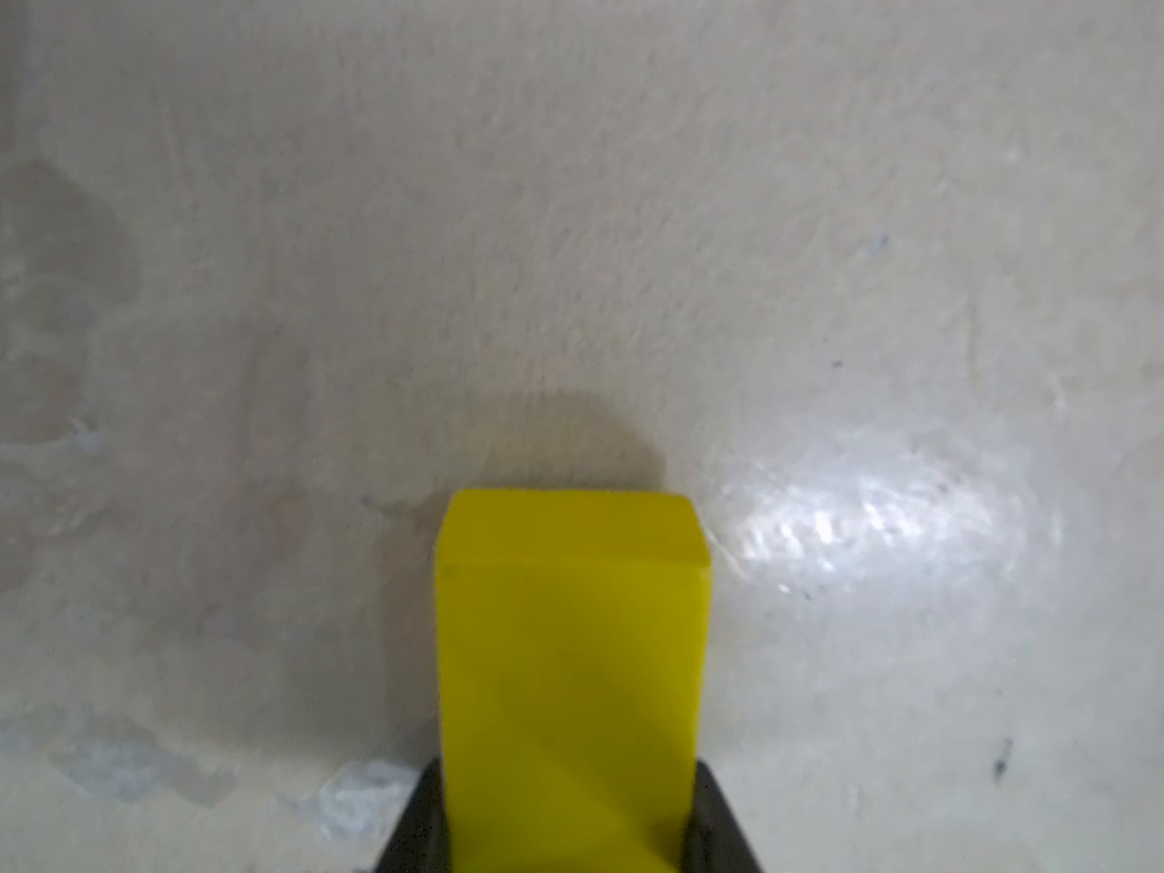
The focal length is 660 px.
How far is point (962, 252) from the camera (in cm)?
8.0
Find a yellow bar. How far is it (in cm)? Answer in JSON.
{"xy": [574, 573], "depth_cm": 7.0}
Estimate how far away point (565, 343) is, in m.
0.083
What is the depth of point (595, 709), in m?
0.074
